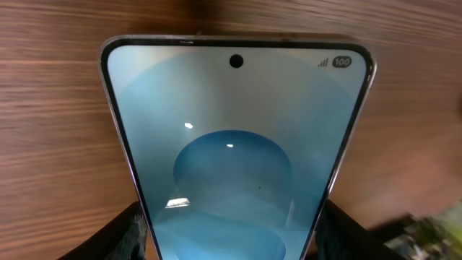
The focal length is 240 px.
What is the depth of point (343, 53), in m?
0.06
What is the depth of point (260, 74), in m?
0.06
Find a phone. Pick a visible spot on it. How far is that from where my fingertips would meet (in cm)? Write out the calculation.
Where the fingertips would meet: at (229, 213), depth ≈ 9.5 cm
Phone: at (236, 108), depth ≈ 6.6 cm
Forward = object depth - fingertip depth = 6.6 - 9.5 = -2.9 cm
Right of the fingertips ≈ 0.2 cm
Down from the fingertips ≈ -4.0 cm
Distance = sqrt(forward^2 + right^2 + down^2) = sqrt((-2.9)^2 + 0.2^2 + (-4.0)^2) = 4.9 cm
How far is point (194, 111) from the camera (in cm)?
6.6
